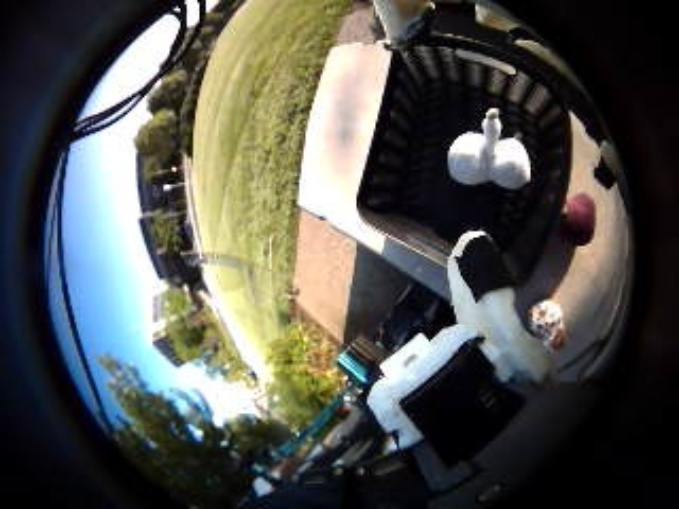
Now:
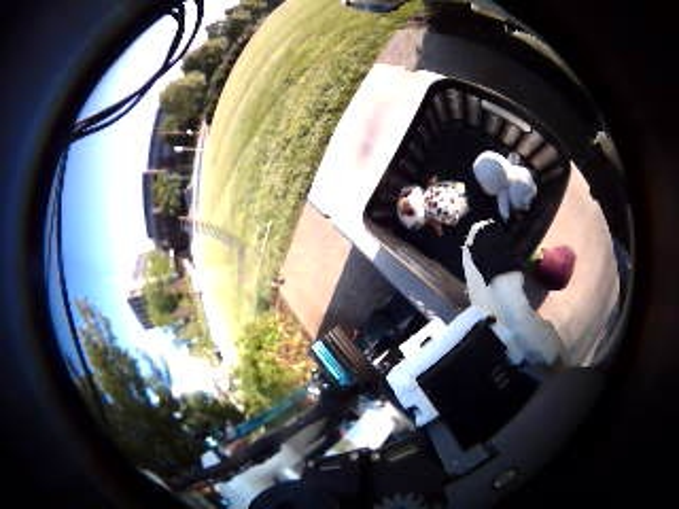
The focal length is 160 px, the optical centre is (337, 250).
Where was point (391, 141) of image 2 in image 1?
[367, 118]
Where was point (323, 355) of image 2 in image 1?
[347, 362]
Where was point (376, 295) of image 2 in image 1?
[395, 288]
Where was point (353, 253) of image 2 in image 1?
[359, 250]
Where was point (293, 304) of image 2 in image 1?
[313, 311]
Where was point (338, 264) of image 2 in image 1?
[347, 263]
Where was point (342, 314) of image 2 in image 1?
[364, 313]
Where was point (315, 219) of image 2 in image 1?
[312, 223]
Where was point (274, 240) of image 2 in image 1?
[280, 253]
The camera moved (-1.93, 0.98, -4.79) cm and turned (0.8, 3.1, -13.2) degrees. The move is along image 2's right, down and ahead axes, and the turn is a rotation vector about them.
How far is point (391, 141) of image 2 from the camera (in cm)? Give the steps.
Match in image 1: (367, 118)
Lens distortion: too large to triangulate
Estimated depth ≈ 37.6 cm
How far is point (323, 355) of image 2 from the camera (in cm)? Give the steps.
Match in image 1: (347, 362)
Lens distortion: too large to triangulate
Estimated depth ≈ 42.5 cm
